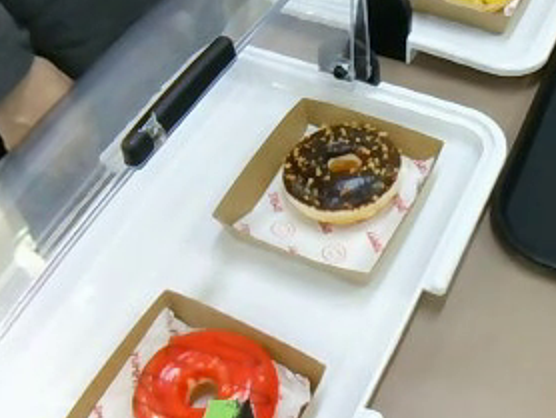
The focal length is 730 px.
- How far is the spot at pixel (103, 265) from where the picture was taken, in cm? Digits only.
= 55.4
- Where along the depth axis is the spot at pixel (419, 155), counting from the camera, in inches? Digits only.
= 22.7
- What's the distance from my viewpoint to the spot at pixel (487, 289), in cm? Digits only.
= 50.8
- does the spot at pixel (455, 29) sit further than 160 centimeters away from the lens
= no
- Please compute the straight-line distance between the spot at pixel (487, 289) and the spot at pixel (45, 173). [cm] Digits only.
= 31.5
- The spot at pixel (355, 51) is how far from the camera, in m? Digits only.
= 0.594
